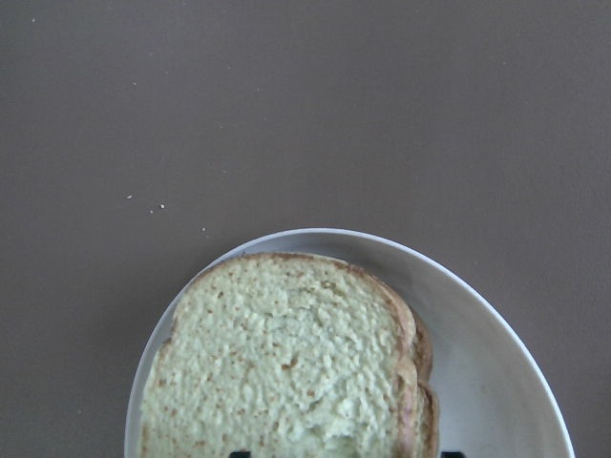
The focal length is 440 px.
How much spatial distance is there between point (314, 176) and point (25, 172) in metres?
0.24

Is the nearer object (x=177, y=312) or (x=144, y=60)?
(x=177, y=312)

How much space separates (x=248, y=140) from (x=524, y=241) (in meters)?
0.16

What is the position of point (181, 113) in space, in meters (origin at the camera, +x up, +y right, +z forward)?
(0.074, -0.080, 0.283)

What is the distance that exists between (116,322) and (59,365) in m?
0.06

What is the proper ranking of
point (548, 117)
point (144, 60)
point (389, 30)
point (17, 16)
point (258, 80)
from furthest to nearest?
point (17, 16) > point (144, 60) > point (258, 80) > point (389, 30) > point (548, 117)

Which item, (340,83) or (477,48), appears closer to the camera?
(477,48)

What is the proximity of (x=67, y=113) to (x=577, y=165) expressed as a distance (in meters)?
0.33

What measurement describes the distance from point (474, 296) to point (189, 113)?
0.665 feet

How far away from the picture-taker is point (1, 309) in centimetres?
32.2

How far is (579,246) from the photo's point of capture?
186 mm

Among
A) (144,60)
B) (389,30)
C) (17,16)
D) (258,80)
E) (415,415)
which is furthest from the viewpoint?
(17,16)

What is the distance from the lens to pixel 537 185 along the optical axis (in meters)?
0.20

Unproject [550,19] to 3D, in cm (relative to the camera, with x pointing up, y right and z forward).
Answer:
(9.7, 11.3, 20.4)

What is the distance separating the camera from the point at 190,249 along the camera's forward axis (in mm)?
264

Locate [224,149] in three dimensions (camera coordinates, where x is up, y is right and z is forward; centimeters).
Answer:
(4.7, -4.9, 26.5)

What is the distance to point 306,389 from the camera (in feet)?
0.56

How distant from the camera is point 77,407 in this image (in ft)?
0.91

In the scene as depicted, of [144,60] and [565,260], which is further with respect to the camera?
[144,60]

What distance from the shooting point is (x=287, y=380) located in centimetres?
17.4

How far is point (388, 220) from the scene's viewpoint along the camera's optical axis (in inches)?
8.65

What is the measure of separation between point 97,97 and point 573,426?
340 mm

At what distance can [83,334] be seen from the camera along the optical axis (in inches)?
11.27
